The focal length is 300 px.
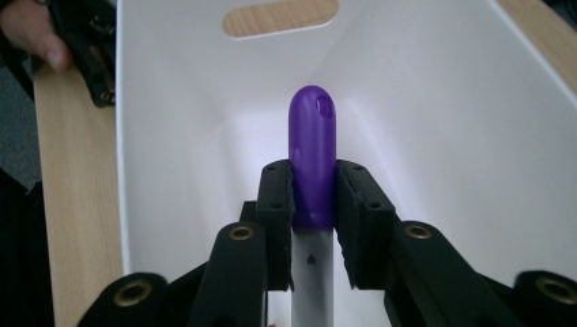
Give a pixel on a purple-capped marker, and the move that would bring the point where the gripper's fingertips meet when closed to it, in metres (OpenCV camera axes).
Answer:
(312, 160), offset (-0.001, -0.008, -0.016)

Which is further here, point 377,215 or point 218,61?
point 218,61

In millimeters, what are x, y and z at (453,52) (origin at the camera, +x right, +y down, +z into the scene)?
(100, -67, 177)

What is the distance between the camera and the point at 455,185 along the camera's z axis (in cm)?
20.6

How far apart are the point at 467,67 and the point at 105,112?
300 mm

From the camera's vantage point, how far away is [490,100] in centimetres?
16.1

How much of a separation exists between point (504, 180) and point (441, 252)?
0.458 ft

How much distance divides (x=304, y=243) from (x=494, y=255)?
0.532ft

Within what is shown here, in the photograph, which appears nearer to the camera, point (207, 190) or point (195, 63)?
point (195, 63)

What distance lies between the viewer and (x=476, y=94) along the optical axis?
0.17 metres

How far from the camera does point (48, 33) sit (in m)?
0.22

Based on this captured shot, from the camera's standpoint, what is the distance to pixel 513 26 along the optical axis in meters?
0.14

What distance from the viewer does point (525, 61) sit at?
13.7 cm

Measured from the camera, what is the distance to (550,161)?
0.453ft

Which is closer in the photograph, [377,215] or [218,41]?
[377,215]

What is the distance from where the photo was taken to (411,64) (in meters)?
0.22

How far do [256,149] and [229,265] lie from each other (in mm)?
212

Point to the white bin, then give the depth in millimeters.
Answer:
(163, 116), 169 millimeters

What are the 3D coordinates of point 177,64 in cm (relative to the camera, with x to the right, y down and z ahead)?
(-7.5, -6.6, 19.9)
